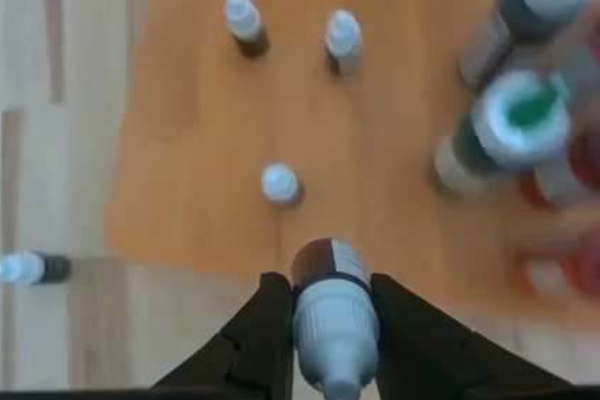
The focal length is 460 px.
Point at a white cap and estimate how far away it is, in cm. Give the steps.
Position in the image: (335, 317)
Endpoints: (295, 343), (376, 343)
Apparent size = 376 - 295 = 81 px
Actual size ≈ 1.4 cm
Depth = focal length * actual size / apparent size = 460 * 1.4 / 81 = 8.0 cm
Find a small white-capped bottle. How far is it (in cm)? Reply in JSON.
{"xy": [27, 267], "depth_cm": 24.0}
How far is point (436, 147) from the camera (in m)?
0.252
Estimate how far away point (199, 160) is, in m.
0.271
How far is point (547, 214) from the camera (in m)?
0.241
